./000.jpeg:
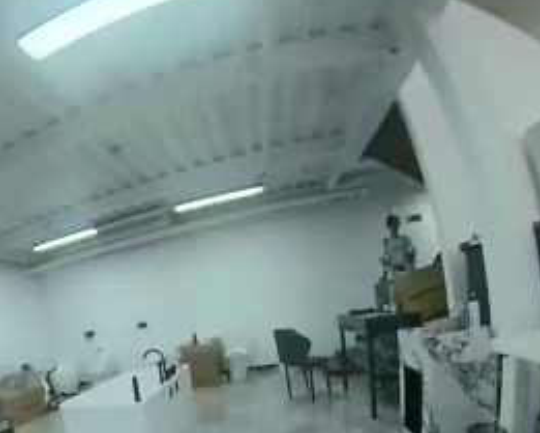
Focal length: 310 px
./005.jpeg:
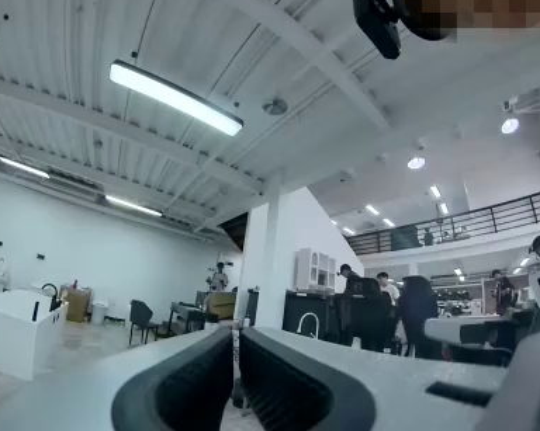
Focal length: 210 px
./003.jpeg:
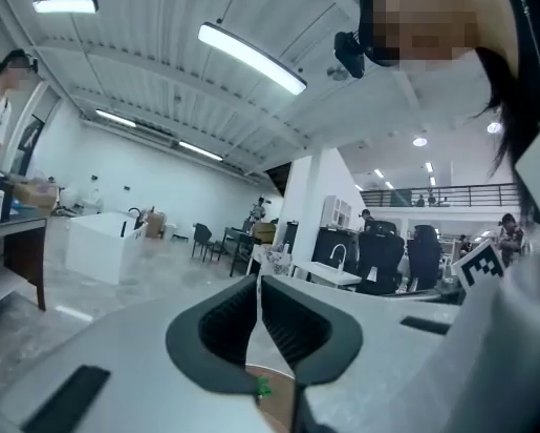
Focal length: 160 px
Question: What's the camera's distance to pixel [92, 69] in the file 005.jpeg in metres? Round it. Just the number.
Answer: 1.3

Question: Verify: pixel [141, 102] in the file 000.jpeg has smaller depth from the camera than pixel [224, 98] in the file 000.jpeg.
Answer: yes

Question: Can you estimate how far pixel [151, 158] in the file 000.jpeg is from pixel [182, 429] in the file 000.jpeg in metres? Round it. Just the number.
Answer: 2.7

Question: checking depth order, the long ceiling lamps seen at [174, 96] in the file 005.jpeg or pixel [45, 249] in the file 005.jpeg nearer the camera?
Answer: long ceiling lamps seen at [174, 96] in the file 005.jpeg

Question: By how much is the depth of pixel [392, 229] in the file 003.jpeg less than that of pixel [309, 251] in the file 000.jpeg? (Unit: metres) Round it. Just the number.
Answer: 3.3

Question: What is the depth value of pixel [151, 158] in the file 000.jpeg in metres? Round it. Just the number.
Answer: 3.3

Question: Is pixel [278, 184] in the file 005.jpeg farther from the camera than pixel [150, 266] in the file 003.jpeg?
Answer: yes

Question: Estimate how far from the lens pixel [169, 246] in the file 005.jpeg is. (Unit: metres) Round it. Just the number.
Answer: 4.5

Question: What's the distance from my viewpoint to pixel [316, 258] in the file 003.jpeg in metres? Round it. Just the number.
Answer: 2.2

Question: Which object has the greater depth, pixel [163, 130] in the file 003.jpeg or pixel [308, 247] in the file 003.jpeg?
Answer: pixel [163, 130] in the file 003.jpeg

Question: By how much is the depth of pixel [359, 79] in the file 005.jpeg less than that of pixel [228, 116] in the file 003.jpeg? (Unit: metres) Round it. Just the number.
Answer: 0.9

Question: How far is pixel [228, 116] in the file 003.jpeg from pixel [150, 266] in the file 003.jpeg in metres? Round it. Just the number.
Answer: 2.8

